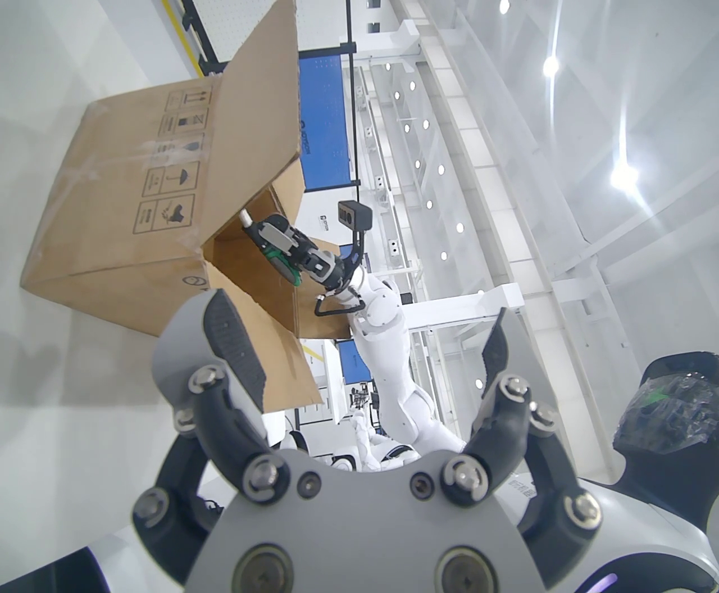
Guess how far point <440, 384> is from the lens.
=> 6.53 m
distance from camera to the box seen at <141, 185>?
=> 0.23 m
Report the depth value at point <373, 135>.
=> 6.79 m
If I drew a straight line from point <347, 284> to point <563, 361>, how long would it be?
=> 5.39 m
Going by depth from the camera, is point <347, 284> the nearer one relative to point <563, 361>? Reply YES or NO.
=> YES
